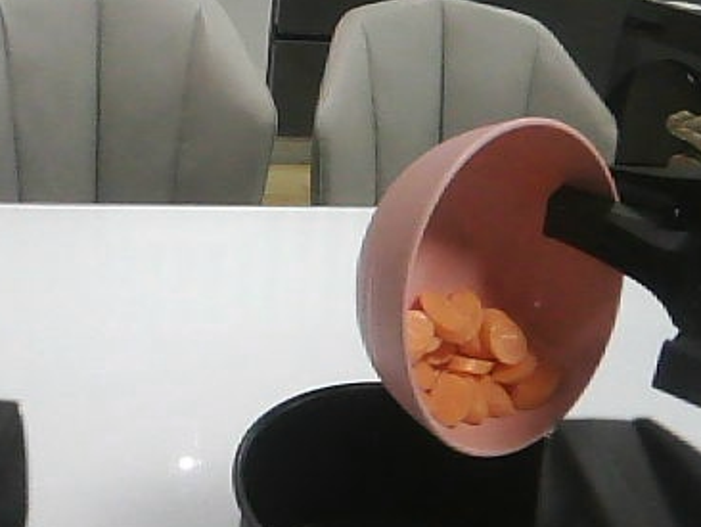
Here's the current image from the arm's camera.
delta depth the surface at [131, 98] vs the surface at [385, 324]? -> 1022 millimetres
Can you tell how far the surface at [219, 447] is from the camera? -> 578 millimetres
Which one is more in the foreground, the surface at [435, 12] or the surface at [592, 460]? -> the surface at [592, 460]
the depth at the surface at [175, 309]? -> 740 millimetres
